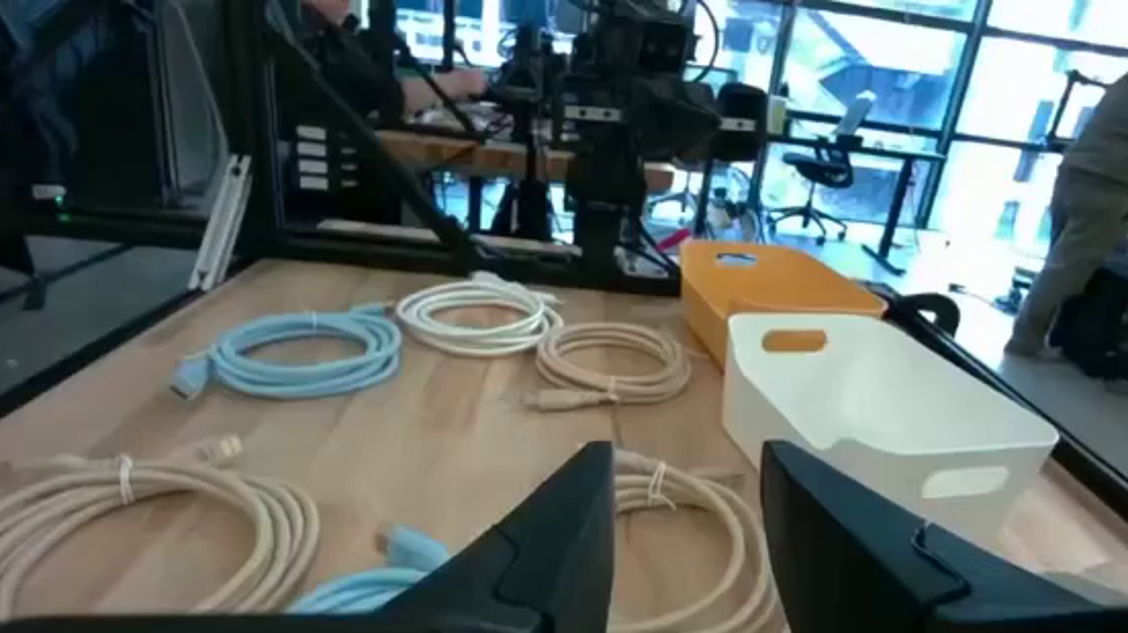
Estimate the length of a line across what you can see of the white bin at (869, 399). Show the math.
Real size ≈ 19.6 cm
Opposite edges: (728, 361), (1036, 470)
Size in the image = √((1036 - 728)² + (470 - 361)²) = 327 px
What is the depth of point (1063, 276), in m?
3.00
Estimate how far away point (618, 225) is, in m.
0.74
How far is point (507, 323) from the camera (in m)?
0.64
